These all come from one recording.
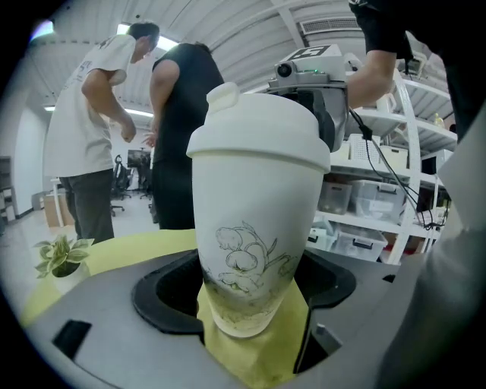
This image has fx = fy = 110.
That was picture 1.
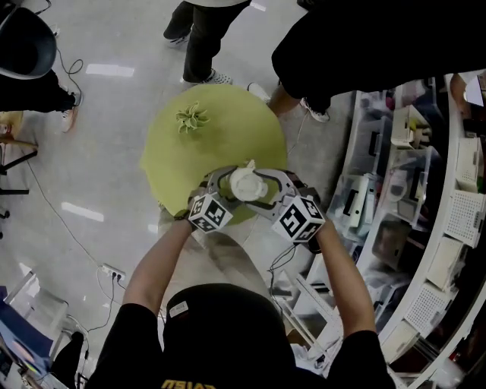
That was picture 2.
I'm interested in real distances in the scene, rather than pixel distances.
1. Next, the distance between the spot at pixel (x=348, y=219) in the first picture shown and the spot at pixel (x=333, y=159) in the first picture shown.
488 mm.
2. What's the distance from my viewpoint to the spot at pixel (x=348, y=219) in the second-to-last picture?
724 mm.
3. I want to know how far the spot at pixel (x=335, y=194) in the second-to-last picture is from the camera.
767 mm.
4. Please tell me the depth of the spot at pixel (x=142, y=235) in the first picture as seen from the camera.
217 mm.
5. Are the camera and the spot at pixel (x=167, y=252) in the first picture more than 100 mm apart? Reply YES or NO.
YES.
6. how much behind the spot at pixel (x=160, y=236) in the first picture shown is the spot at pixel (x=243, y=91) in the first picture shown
1684 mm.
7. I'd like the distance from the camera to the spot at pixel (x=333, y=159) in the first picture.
756 mm.
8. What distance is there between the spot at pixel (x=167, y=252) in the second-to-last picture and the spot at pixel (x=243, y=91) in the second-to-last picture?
2820 mm.
